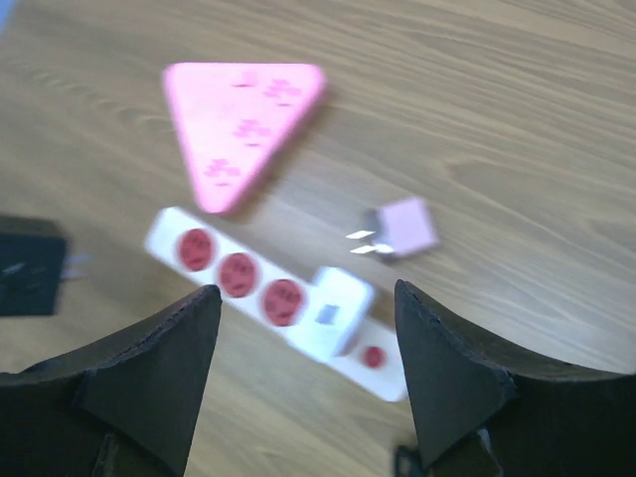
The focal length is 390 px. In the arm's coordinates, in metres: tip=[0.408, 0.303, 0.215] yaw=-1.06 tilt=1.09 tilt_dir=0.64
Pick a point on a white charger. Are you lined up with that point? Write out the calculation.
White charger: at (341, 298)
Where the gripper would land, going straight down: (363, 307)
Gap right in the picture ≈ -0.017 m
Gap up in the picture ≈ 0.007 m
Picture right, in the arm's axes = (cos(yaw), sin(yaw)) = (cos(-1.06), sin(-1.06)) = (0.489, -0.872)
Picture up, in the arm's axes = (-sin(yaw), cos(yaw)) = (0.872, 0.489)
Move = gap right * picture right + gap up * picture up = -0.017 * (0.489, -0.872) + 0.007 * (0.872, 0.489) = (-0.002, 0.018) m
New position = tip + move = (0.408, 0.303) + (-0.002, 0.018) = (0.406, 0.321) m
Length of the move = sqrt((-0.002)^2 + 0.018^2) = 0.018 m
Lined up (within 0.02 m)? 0.018 < 0.02, so yes
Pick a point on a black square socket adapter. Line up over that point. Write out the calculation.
Black square socket adapter: at (34, 245)
Where the gripper would land, going straight down: (363, 307)
Gap right in the picture ≈ -0.198 m
Gap up in the picture ≈ 0.039 m
Picture right, in the arm's axes = (cos(yaw), sin(yaw)) = (cos(-1.06), sin(-1.06)) = (0.489, -0.872)
Picture up, in the arm's axes = (-sin(yaw), cos(yaw)) = (0.872, 0.489)
Move = gap right * picture right + gap up * picture up = -0.198 * (0.489, -0.872) + 0.039 * (0.872, 0.489) = (-0.063, 0.192) m
New position = tip + move = (0.408, 0.303) + (-0.063, 0.192) = (0.345, 0.495) m
Length of the move = sqrt((-0.063)^2 + 0.192^2) = 0.202 m
Lined up before moving (within 0.02 m)? 0.202 >= 0.02, so no
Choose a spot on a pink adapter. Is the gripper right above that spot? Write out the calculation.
Pink adapter: at (400, 231)
Where the gripper would land, going straight down: (363, 307)
Gap right in the picture ≈ 0.030 m
Gap up in the picture ≈ 0.056 m
Picture right, in the arm's axes = (cos(yaw), sin(yaw)) = (cos(-1.06), sin(-1.06)) = (0.489, -0.872)
Picture up, in the arm's axes = (-sin(yaw), cos(yaw)) = (0.872, 0.489)
Move = gap right * picture right + gap up * picture up = 0.030 * (0.489, -0.872) + 0.056 * (0.872, 0.489) = (0.064, 0.001) m
New position = tip + move = (0.408, 0.303) + (0.064, 0.001) = (0.472, 0.304) m
Length of the move = sqrt(0.064^2 + 0.001^2) = 0.064 m
Lined up (within 0.02 m)? 0.064 >= 0.02, so no
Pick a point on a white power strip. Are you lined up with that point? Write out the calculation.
White power strip: at (259, 288)
Where the gripper would land, going straight down: (363, 307)
Gap right in the picture ≈ -0.084 m
Gap up in the picture ≈ 0.016 m
Picture right, in the arm's axes = (cos(yaw), sin(yaw)) = (cos(-1.06), sin(-1.06)) = (0.489, -0.872)
Picture up, in the arm's axes = (-sin(yaw), cos(yaw)) = (0.872, 0.489)
Move = gap right * picture right + gap up * picture up = -0.084 * (0.489, -0.872) + 0.016 * (0.872, 0.489) = (-0.027, 0.081) m
New position = tip + move = (0.408, 0.303) + (-0.027, 0.081) = (0.381, 0.384) m
Length of the move = sqrt((-0.027)^2 + 0.081^2) = 0.085 m
Lined up (within 0.02 m)? 0.085 >= 0.02, so no
